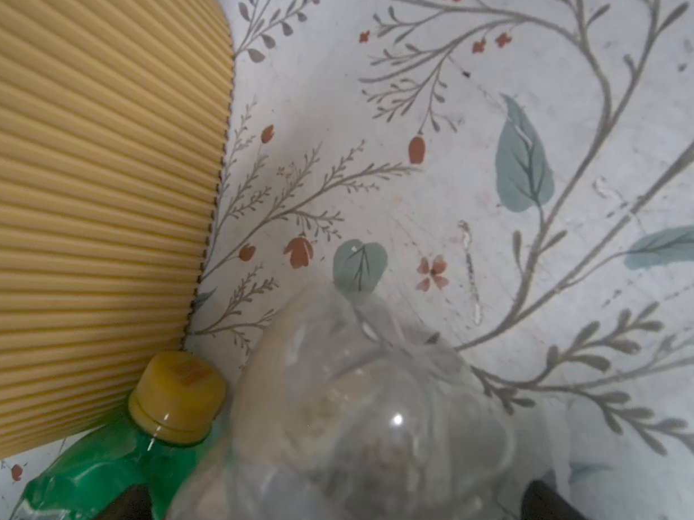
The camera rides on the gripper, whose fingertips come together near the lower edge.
Distance, please: fingertips to the green plastic bottle. Use centimeters. about 7.3 centimeters
